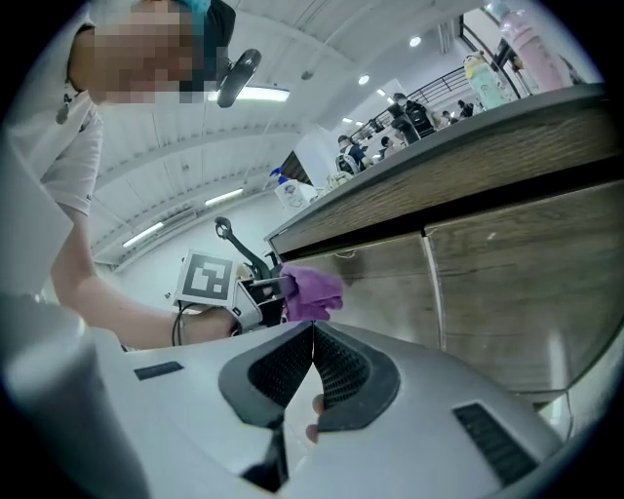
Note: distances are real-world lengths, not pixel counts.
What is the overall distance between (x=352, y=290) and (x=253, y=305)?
0.652 feet

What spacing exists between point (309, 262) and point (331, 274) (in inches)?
2.38

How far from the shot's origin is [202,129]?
1591mm

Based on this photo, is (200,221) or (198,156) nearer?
(198,156)

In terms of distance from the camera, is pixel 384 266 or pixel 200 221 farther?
pixel 200 221

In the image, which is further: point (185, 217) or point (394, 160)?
point (185, 217)

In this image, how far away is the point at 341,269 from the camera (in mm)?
280

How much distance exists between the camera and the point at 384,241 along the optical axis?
194 mm

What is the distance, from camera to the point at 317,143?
279.1 cm

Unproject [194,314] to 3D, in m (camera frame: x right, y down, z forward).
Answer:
(-0.147, 0.080, 0.146)

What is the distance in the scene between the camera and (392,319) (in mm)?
253

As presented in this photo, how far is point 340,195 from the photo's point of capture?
0.639ft

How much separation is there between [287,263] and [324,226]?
8.20 inches

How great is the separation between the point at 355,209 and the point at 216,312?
0.223 m

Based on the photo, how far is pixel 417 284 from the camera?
7.29 inches

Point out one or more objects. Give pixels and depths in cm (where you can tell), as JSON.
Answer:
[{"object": "cabinet doors", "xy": [507, 282]}, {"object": "cloth", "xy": [312, 292], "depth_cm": 22.9}]

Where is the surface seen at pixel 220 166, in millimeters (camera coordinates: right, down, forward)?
(-2123, -1933, 2814)

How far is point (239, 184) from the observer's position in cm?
373.8
